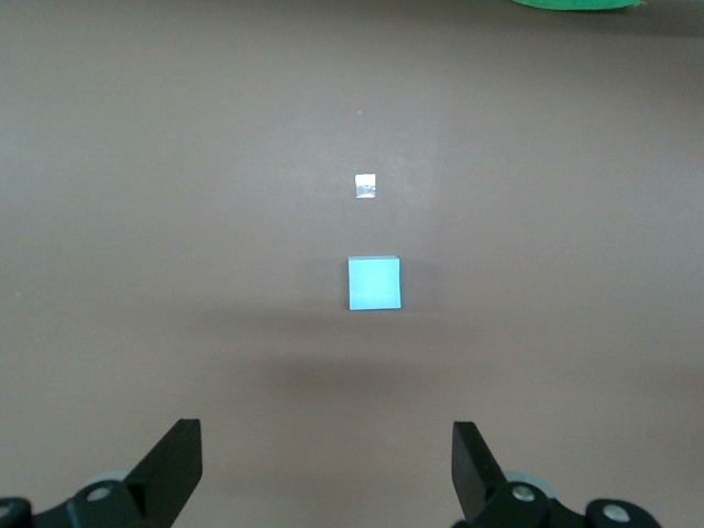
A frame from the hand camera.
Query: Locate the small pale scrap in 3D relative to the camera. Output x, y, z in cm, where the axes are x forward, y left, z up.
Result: (56.2, -1.6, 11.0)
